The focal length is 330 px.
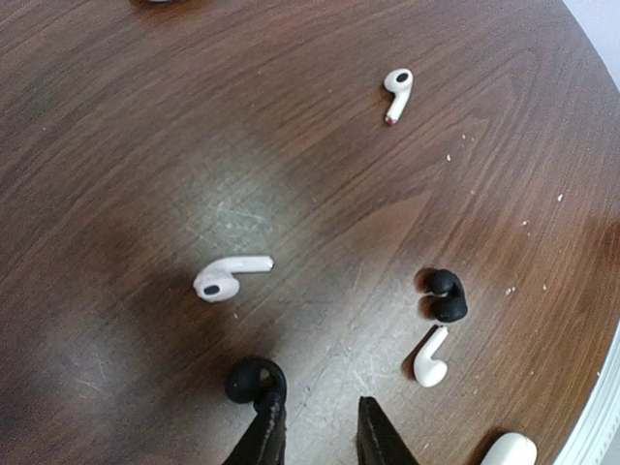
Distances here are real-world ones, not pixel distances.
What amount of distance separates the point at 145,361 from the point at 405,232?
132 mm

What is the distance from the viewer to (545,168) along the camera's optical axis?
0.679ft

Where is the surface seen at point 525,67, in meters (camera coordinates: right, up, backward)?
(0.182, 0.153, -0.218)

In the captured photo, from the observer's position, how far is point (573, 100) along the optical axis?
0.805 feet

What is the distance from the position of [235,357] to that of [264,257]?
0.144 feet

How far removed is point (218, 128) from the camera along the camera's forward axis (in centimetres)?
13.3

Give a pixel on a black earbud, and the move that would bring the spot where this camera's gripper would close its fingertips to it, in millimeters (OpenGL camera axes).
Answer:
[254, 381], offset (-27, -3, -29)

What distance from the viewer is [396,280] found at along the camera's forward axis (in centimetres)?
15.3

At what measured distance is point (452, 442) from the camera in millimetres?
157

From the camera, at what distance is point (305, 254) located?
0.140m

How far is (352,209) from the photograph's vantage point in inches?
5.86

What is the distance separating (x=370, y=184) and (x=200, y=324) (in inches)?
3.91

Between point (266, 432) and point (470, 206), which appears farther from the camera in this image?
point (470, 206)

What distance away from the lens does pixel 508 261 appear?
0.181 meters

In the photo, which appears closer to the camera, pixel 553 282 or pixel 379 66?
pixel 379 66

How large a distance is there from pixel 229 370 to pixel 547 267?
218 mm

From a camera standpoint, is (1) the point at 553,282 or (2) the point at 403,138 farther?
(1) the point at 553,282

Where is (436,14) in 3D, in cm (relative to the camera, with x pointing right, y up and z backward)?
(8.6, 16.6, -18.8)
